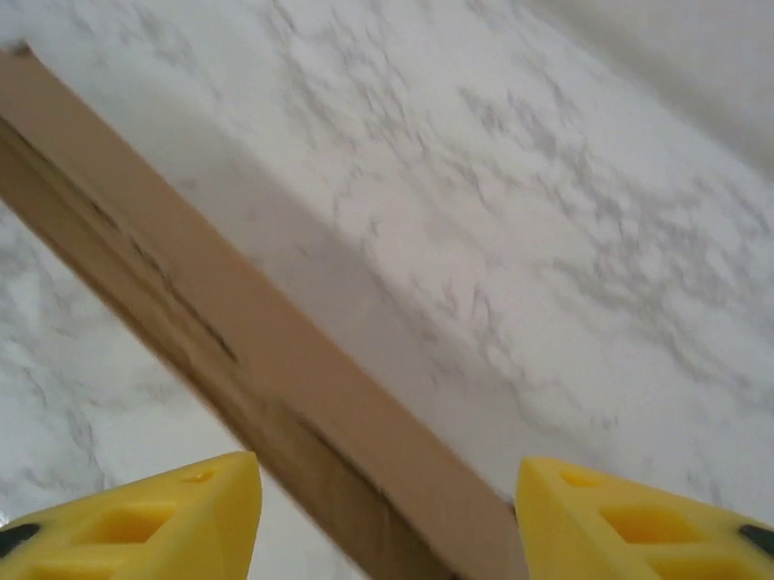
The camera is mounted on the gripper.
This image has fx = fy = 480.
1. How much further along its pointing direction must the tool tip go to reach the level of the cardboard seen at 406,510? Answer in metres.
0.049
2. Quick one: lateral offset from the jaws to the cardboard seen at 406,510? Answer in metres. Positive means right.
+0.006
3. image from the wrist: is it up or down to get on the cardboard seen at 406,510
down
